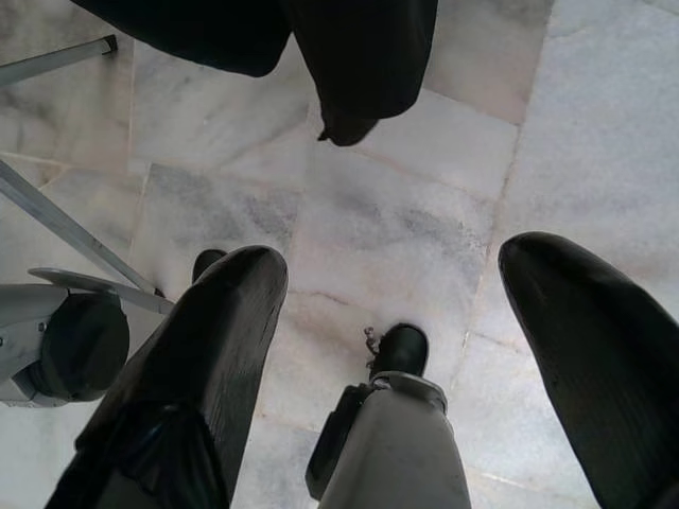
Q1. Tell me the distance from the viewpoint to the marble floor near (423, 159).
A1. 0.629 meters.

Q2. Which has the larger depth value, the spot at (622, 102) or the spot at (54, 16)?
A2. The spot at (54, 16).

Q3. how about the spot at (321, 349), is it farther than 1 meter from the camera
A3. Nope.

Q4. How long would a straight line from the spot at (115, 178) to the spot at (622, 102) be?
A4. 0.784 meters.

